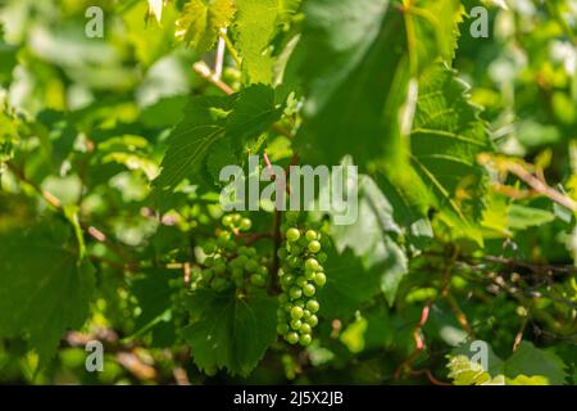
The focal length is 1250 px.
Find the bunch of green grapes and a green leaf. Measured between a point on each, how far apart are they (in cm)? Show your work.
Bunch of green grapes: at (300, 280), depth ≈ 87.2 cm
Green leaf: at (449, 145), depth ≈ 85.0 cm
Gap in the image plane ≈ 13.7 cm
Depth gap = 87.2 - 85.0 = 2.2 cm
Distance = √(gap in the image plane² + depth gap²) = √(13.7² + 2.2²) = 13.9 cm
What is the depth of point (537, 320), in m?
1.107
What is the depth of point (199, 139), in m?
0.882
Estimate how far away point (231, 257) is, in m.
0.965
